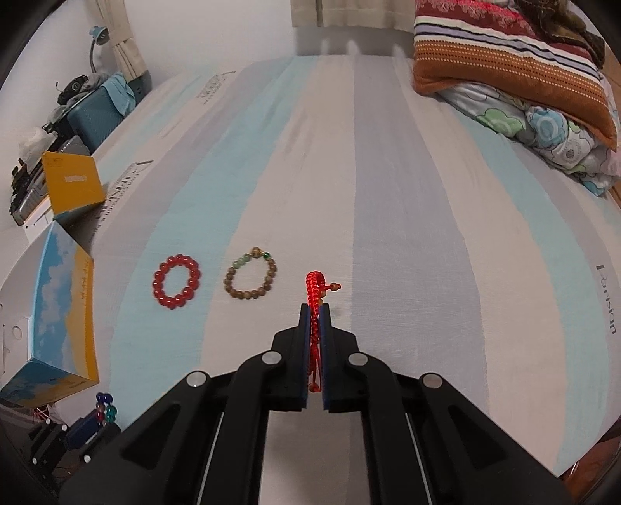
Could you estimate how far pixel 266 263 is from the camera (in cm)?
26.6

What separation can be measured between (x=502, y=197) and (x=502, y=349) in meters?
0.269

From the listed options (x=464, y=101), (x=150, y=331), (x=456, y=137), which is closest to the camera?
(x=150, y=331)

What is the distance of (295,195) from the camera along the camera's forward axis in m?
0.330

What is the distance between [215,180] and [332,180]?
0.197 metres

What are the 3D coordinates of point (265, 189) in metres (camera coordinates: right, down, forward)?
(-0.078, -0.096, 0.342)

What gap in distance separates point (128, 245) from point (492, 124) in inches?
35.36

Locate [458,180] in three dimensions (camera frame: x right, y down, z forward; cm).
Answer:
(24.1, -12.5, 34.2)

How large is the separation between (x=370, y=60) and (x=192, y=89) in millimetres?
719

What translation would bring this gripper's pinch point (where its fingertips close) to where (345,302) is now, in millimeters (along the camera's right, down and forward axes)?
(27, 13, 107)

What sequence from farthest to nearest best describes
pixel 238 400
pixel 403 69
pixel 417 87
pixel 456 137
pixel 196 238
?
pixel 403 69, pixel 417 87, pixel 456 137, pixel 196 238, pixel 238 400

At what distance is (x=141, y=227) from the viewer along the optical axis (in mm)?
321

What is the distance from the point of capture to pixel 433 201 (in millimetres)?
314

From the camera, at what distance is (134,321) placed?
0.759ft

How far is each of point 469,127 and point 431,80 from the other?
0.189 metres

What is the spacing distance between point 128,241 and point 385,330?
0.400m

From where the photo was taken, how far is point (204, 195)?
0.348 meters

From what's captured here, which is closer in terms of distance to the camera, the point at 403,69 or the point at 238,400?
the point at 238,400

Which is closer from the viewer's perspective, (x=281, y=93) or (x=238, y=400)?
(x=238, y=400)

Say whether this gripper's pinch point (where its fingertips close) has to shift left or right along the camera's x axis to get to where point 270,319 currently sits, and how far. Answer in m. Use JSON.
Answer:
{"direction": "left", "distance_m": 0.048}

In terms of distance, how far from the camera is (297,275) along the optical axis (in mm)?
257

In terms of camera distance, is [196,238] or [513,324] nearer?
[513,324]

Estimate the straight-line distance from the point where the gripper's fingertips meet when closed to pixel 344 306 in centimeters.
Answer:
10.9

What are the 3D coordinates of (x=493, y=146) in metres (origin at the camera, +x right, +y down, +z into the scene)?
(0.432, -0.264, 0.426)

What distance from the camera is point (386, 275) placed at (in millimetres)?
251

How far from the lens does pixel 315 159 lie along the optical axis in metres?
0.381

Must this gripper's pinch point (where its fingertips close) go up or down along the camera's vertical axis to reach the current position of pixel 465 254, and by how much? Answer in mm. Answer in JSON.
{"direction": "up", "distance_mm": 35}
